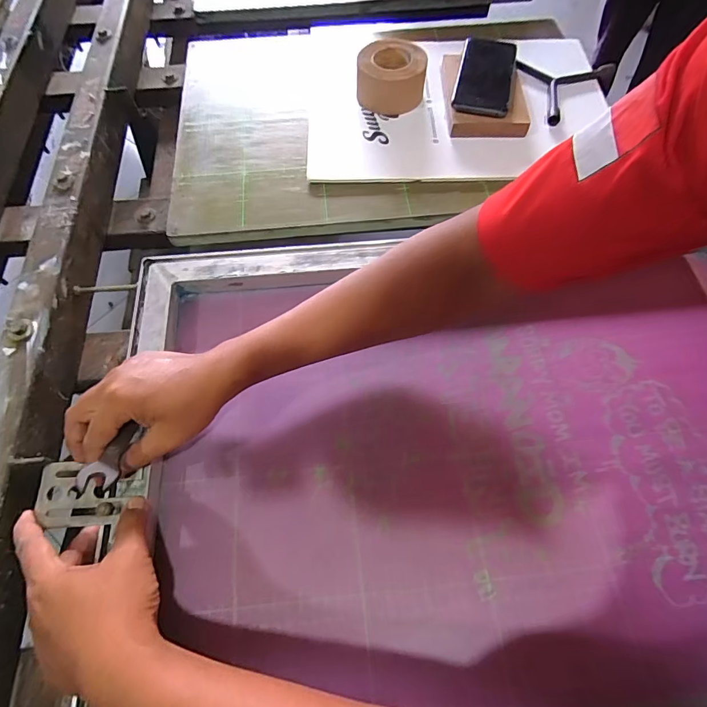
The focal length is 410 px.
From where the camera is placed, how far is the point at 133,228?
51.7 centimetres

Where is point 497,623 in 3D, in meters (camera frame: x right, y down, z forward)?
(0.111, 0.210, 0.319)

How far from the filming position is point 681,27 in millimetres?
1306

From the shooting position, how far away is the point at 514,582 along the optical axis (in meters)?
0.33

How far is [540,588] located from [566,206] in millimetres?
290

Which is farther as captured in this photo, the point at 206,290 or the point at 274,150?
the point at 274,150

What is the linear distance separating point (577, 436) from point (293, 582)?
11.11 inches

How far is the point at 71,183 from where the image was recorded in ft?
1.54

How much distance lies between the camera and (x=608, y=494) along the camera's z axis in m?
0.36

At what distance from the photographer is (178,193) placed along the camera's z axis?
50.7 cm

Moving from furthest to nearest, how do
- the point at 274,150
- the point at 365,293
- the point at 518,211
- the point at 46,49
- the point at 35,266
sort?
the point at 46,49 > the point at 274,150 > the point at 35,266 > the point at 365,293 > the point at 518,211

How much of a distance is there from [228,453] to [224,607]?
0.397 feet

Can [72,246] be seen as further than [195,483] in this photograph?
Yes

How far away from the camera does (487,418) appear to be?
15.36 inches

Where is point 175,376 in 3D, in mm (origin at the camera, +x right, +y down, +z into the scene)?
(-142, 18, 327)

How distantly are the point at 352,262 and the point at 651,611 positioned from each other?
39.7 cm

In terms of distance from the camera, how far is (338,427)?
0.39 metres

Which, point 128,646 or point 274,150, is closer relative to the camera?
point 128,646

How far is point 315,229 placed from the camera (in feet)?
1.64

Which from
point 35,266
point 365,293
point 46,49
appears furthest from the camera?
point 46,49

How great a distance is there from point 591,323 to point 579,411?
0.10 metres

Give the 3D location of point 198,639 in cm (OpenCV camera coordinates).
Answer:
(-11.8, 21.7, 31.2)

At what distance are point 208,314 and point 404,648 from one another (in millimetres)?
354
